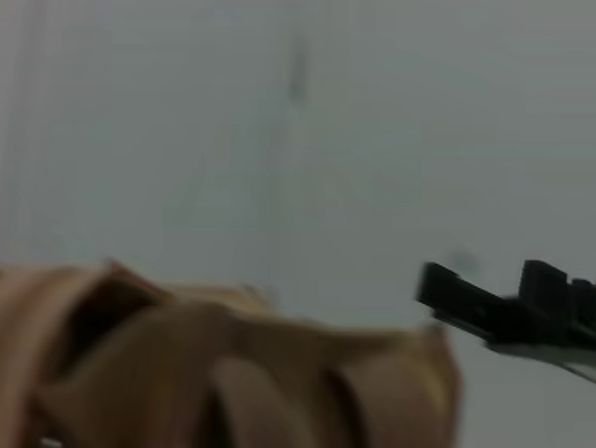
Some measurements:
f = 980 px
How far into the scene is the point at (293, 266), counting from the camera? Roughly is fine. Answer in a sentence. The image puts the point at (293, 266) at a depth of 109 cm.
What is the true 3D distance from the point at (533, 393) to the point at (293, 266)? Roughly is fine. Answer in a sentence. The 3D distance between the point at (533, 393) and the point at (293, 266) comes to 28 cm.
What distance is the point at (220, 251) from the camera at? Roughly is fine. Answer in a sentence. The point at (220, 251) appears at a camera distance of 107 cm.
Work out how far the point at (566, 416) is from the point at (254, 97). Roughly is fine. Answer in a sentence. As the crow flies, the point at (566, 416) to the point at (254, 97) is 46 cm.
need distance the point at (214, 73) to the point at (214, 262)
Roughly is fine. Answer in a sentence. The point at (214, 262) lies at a distance from the point at (214, 73) of about 20 cm.
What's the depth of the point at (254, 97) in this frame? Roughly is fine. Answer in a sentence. Measured from the camera, the point at (254, 97) is 111 cm away.
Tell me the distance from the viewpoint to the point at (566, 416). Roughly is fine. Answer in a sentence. The depth of the point at (566, 416) is 96 cm.
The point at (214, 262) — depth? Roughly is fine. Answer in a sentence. The z-distance from the camera to the point at (214, 262) is 106 cm.
